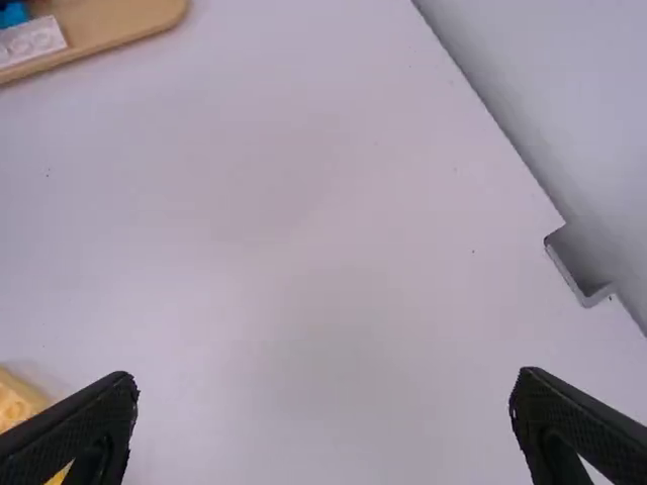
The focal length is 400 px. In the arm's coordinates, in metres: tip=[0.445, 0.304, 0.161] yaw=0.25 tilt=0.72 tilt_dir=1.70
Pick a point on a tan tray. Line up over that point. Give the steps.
Tan tray: pixel (95, 25)
Spot straight below the gripper: (299, 365)
Gap right in the image ≈ -0.172 m
Gap up in the image ≈ 0.271 m
Image right, in the arm's axes = (cos(yaw), sin(yaw)) = (cos(0.25), sin(0.25)) = (0.969, 0.247)
Image up, in the arm's axes = (-sin(yaw), cos(yaw)) = (-0.247, 0.969)
Move = gap right · image right + gap up · image up = -0.172 · (0.969, 0.247) + 0.271 · (-0.247, 0.969) = (-0.234, 0.220) m
Target = tip + move = (0.445, 0.304) + (-0.234, 0.220) = (0.211, 0.524) m
Length of the move = √((-0.234)² + 0.220²) = 0.321 m
Lined up before the move (within 0.02 m)? 0.321 ≥ 0.02, so no
